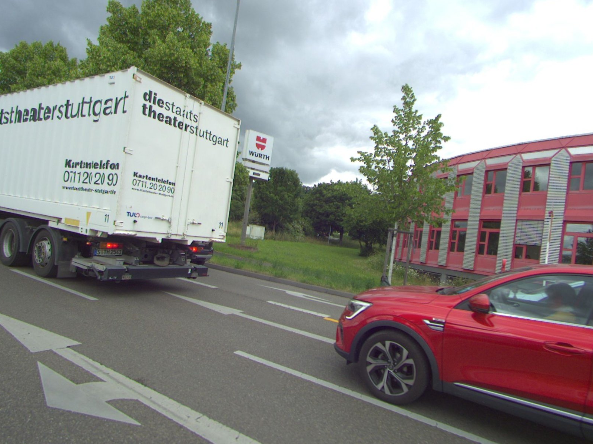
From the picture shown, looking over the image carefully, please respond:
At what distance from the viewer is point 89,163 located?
629 cm

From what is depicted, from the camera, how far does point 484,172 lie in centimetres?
2147

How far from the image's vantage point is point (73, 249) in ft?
23.2

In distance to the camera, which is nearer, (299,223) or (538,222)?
(538,222)

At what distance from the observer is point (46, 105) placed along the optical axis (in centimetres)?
730

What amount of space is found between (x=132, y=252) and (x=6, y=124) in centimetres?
479

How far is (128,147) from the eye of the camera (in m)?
5.88

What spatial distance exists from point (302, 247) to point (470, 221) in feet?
72.3

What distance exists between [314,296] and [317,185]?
50112 millimetres

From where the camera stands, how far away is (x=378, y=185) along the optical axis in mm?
12052

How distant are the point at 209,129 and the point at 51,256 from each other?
151 inches

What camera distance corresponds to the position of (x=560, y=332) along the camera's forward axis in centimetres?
290

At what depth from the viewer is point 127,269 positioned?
6.38 meters

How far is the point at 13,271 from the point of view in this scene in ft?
24.2

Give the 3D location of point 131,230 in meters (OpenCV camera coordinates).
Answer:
(-2.74, 0.14, 6.07)

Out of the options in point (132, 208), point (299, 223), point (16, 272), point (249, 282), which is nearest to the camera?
point (132, 208)

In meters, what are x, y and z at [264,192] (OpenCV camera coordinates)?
(-4.15, -3.68, 47.47)

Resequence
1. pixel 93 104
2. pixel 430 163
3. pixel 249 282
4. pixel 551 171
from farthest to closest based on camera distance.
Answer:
pixel 551 171, pixel 430 163, pixel 249 282, pixel 93 104

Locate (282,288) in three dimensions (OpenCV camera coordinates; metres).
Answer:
(-0.40, 1.81, 10.26)

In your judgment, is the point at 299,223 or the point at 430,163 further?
the point at 299,223

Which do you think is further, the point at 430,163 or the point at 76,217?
the point at 430,163

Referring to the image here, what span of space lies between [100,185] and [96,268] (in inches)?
52.5

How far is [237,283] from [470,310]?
724 cm
